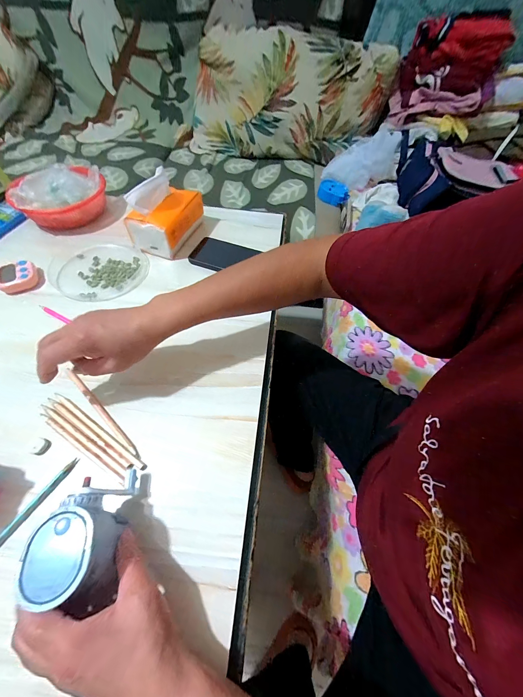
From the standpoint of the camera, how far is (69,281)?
0.45 m

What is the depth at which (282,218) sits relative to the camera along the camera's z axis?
59.9cm

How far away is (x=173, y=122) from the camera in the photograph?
1.22m

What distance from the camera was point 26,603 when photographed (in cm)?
17.8

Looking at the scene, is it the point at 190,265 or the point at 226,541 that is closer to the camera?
the point at 226,541

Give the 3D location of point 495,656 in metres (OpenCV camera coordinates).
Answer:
(0.136, 0.179, 0.152)

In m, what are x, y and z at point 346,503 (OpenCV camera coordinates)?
(0.165, 0.301, 0.510)

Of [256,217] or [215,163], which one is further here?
[215,163]

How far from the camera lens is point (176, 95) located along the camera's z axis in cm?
117.5

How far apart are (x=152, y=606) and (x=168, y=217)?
1.670 feet

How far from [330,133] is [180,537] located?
4.205 feet

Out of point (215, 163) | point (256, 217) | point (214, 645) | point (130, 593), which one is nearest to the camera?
point (130, 593)

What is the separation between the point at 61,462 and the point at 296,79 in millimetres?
1294

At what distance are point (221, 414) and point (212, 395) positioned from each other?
0.097ft

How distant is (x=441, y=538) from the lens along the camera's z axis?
20.6 cm

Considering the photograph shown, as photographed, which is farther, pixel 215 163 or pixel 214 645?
pixel 215 163

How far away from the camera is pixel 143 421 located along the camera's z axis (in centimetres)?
33.0

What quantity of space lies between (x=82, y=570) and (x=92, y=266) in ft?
1.50

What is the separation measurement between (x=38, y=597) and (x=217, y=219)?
61.7cm

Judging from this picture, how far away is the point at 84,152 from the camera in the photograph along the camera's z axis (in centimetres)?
107.5

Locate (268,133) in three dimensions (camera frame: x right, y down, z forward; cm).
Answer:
(2.6, -84.7, 103.2)

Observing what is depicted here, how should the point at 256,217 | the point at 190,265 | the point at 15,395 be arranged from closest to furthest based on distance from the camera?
the point at 15,395
the point at 190,265
the point at 256,217

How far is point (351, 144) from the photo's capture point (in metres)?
1.01
